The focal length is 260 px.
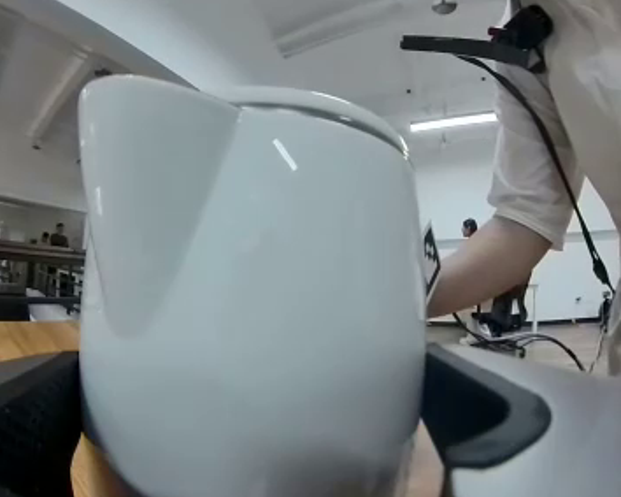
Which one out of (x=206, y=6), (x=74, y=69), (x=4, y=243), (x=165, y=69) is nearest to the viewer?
(x=4, y=243)

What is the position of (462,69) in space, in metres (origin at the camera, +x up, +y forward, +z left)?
(2.222, 2.893, -2.063)

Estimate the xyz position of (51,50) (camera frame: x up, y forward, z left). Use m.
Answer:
(2.622, 1.858, 3.247)

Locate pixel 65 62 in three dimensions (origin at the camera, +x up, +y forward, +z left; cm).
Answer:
(259.1, 214.5, 324.6)

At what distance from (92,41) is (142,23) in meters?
0.336

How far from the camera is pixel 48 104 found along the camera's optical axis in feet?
8.807

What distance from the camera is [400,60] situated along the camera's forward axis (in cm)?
287.2

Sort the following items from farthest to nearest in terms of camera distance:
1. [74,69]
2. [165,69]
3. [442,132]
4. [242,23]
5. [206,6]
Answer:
[442,132]
[74,69]
[242,23]
[206,6]
[165,69]

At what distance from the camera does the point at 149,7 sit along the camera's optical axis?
1.074m

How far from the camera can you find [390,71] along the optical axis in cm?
306.8

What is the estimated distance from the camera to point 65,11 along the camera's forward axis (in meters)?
0.638

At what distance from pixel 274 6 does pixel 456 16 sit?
6.353ft

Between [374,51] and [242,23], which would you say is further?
[374,51]

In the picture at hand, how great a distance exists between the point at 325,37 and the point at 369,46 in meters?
0.611

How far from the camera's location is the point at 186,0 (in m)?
1.344

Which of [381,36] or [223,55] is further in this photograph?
[381,36]

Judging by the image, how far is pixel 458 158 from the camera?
14.263 feet

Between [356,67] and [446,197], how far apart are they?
103.92 inches

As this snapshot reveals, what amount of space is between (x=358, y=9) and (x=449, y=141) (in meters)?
2.709

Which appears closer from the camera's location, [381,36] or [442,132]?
[381,36]

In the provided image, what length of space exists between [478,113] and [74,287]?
635.9cm

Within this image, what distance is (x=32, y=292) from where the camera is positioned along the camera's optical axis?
3793 mm

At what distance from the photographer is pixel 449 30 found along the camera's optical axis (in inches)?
91.78
